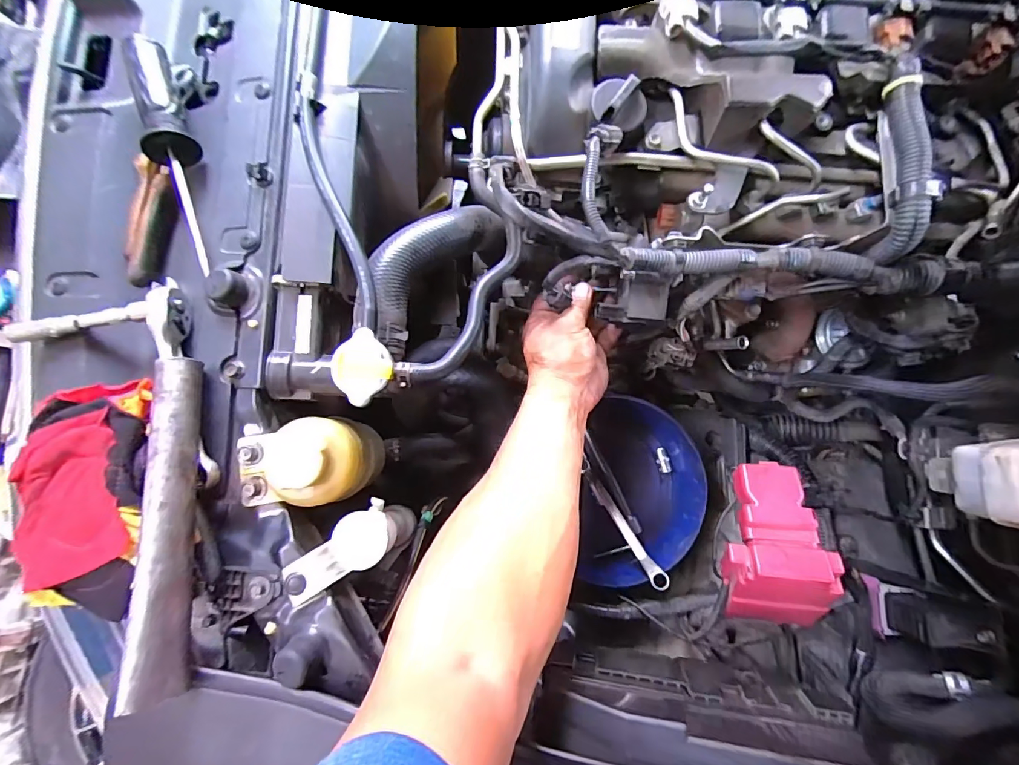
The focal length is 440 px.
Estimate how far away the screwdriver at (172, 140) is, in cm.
39.9
